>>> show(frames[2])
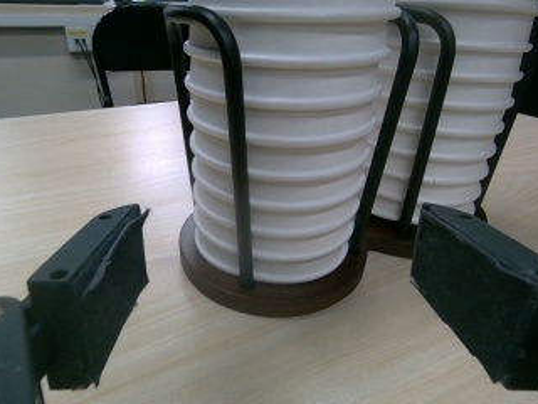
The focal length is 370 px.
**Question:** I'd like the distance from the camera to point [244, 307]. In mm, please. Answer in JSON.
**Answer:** {"result_mm": 177}

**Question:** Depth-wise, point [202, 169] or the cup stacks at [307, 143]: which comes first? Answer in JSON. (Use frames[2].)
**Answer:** {"result": "cup stacks at [307, 143]"}

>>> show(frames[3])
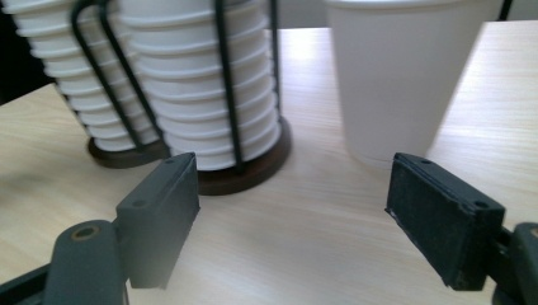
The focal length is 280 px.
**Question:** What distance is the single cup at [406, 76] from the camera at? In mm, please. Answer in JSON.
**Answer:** {"result_mm": 146}

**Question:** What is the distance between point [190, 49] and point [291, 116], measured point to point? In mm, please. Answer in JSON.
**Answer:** {"result_mm": 139}

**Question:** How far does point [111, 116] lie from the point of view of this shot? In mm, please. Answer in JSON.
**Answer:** {"result_mm": 218}

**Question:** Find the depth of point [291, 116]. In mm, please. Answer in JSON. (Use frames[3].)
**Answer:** {"result_mm": 265}

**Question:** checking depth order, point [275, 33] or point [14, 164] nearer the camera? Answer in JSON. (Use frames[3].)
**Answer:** {"result": "point [275, 33]"}

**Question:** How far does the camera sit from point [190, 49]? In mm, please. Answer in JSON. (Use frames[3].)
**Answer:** {"result_mm": 142}

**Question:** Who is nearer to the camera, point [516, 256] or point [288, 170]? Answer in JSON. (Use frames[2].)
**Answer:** {"result": "point [516, 256]"}

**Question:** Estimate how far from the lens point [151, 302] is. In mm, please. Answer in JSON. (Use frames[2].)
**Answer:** {"result_mm": 181}

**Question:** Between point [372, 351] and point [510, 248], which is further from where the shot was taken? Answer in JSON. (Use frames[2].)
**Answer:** {"result": "point [372, 351]"}

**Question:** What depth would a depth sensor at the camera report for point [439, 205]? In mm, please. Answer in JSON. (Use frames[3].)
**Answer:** {"result_mm": 73}

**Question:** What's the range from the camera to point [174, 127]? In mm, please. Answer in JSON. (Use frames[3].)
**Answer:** {"result_mm": 176}

